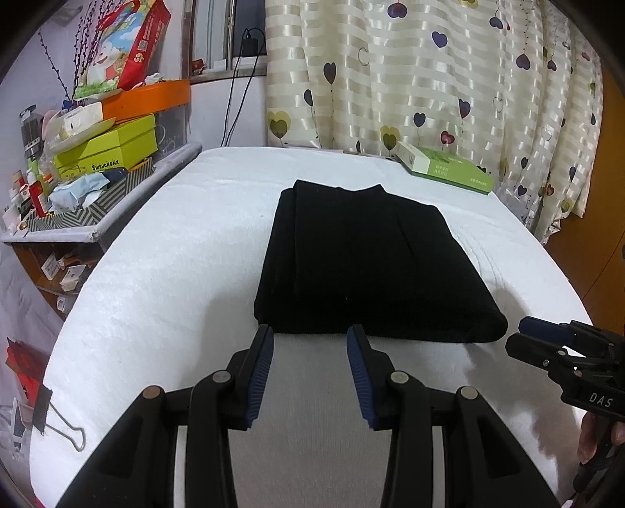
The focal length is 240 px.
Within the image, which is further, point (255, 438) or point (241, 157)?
point (241, 157)

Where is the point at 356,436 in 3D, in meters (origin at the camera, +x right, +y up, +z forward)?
(0.030, -0.105, 0.122)

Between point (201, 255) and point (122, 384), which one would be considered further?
point (201, 255)

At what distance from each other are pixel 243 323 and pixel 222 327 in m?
0.02

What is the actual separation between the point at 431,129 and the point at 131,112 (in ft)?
2.64

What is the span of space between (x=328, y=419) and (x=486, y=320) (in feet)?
0.53

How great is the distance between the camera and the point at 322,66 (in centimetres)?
45.7

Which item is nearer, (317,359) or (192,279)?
(317,359)

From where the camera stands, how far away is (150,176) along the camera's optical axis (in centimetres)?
41.9

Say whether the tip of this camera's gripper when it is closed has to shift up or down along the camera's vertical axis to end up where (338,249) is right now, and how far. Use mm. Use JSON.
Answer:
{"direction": "up", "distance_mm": 52}

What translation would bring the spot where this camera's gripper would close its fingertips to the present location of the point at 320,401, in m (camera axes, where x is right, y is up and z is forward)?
(0.008, -0.051, 0.008)

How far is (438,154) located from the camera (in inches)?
19.53

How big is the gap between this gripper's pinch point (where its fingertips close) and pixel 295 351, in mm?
43

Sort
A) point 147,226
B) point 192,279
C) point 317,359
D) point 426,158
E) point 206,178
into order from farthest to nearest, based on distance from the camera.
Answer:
point 426,158 → point 206,178 → point 147,226 → point 192,279 → point 317,359

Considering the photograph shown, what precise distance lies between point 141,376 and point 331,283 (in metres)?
0.16

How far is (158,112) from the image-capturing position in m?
0.41

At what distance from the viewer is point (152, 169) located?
1.407 feet

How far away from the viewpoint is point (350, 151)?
54.8 centimetres

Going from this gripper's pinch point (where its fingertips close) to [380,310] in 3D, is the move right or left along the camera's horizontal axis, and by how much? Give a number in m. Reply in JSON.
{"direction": "right", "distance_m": 0.053}

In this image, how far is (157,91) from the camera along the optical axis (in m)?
0.37

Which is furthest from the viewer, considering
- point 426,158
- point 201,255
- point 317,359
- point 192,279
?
point 426,158

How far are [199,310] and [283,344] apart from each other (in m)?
0.07

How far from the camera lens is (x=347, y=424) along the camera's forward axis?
5.04 inches

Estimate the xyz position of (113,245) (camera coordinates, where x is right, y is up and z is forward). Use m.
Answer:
(-0.245, 0.029, 0.229)

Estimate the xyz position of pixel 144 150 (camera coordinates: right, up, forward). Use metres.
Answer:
(-0.372, 0.269, 0.404)

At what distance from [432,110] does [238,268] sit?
65.9 centimetres

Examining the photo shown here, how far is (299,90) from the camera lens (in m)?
0.44
